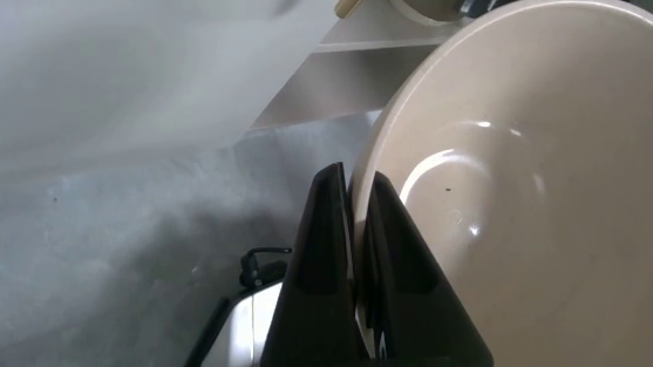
What's farther from the viewpoint: the surface at <498, 236> or the surface at <238, 170>? -> the surface at <238, 170>
What's farther from the viewpoint: the surface at <202, 323> or the surface at <531, 195>? -> the surface at <202, 323>
What's farther from the viewpoint: the surface at <20, 281> or the surface at <592, 203>? -> the surface at <20, 281>
Is distance camera to the surface at <449, 232> smaller than 40 cm? Reply YES or NO. -> YES
Determine the distance from the surface at <449, 232> to the surface at <20, 281>. -> 64.9 cm
